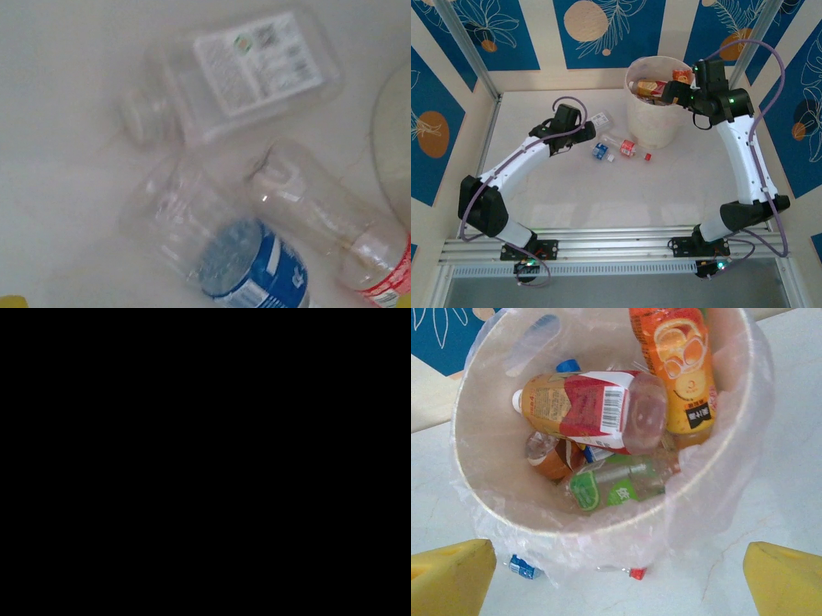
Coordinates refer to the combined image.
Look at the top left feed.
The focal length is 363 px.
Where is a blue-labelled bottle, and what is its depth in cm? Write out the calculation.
Position in the image: (251, 275)
Edge pixels: (202, 290), (258, 220)
Size in the image = √((258 − 202)² + (290 − 220)²) = 90 px
True size ≈ 5.7 cm
Distance from the camera = focal length × true size / size in the image = 363 × 5.7 / 90 = 23.0 cm
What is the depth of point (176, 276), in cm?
26.2
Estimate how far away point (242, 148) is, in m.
0.297
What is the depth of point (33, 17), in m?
0.272
